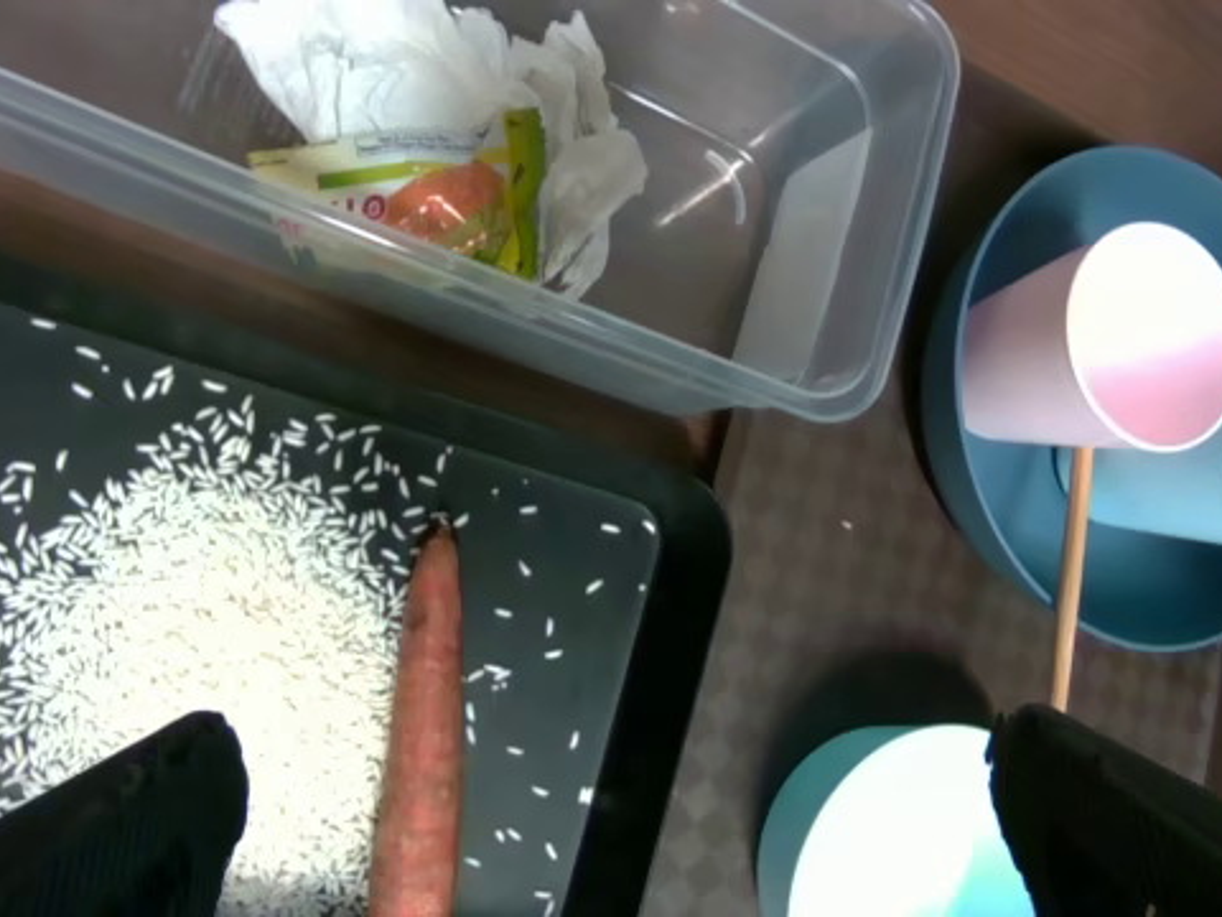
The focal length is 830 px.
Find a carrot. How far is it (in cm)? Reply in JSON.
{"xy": [416, 836], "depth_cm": 25.1}
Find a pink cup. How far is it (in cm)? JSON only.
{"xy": [1106, 342], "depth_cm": 30.4}
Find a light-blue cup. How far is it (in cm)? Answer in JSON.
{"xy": [1192, 485], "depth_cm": 30.1}
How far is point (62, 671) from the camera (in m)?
0.245
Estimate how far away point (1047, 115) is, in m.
0.382
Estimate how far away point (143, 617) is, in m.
0.251
